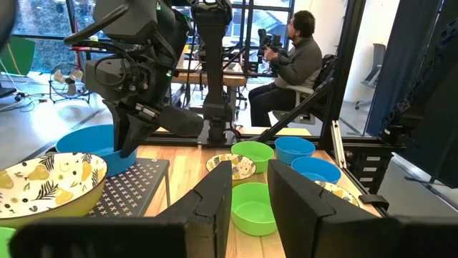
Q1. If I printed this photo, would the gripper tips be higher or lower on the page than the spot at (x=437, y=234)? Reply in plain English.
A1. In the photo, the gripper tips appear higher than the spot at (x=437, y=234).

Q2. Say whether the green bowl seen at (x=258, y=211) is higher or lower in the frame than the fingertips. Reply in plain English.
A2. In the frame, the green bowl seen at (x=258, y=211) appears lower than the fingertips.

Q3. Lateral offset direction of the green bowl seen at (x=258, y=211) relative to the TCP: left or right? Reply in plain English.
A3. Right, as far as I can tell.

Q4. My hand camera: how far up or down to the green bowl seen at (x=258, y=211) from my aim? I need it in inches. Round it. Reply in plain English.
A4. About 11 inches down.

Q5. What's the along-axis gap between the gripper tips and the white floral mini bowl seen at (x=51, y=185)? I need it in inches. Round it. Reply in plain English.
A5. 6 inches.

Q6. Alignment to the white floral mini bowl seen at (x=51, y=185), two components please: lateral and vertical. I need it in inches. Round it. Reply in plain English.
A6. Shift it 10 inches left and 4 inches down.

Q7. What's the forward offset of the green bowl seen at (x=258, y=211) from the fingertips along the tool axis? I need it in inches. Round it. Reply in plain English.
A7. About 12 inches, forward only.

